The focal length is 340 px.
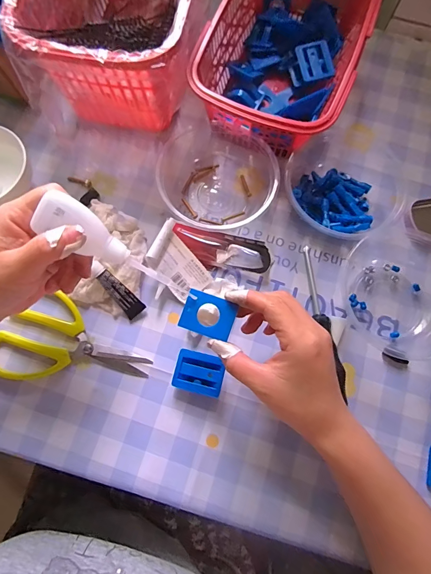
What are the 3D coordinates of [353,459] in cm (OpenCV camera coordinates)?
(9.6, 12.0, 23.9)

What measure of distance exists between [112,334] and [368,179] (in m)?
0.316

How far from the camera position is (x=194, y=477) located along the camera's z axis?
30.0cm

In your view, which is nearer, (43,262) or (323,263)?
(43,262)

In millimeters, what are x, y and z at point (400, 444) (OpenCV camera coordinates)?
(168, 142, 310)

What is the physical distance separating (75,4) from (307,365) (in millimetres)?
438

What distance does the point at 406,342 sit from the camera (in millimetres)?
329

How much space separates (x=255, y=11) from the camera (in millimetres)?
399

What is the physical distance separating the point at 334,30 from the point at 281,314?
354mm

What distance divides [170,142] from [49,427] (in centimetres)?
31.2

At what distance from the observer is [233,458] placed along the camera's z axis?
0.305m

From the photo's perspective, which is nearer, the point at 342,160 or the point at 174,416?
the point at 174,416

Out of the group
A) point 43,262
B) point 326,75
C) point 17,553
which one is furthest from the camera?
point 326,75

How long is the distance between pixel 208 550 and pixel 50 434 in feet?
0.844

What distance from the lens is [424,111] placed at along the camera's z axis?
40.3cm

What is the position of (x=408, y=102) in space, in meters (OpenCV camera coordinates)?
(0.229, -0.219, 0.406)

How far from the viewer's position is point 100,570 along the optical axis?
0.899 ft

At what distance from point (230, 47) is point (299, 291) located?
0.928 feet

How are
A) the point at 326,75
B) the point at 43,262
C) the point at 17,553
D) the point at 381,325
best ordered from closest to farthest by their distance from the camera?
the point at 43,262
the point at 17,553
the point at 381,325
the point at 326,75

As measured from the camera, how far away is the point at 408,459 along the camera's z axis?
1.006ft

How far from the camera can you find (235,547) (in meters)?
0.434

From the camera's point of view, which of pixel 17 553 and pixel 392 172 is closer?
pixel 17 553

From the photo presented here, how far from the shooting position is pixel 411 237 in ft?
1.166
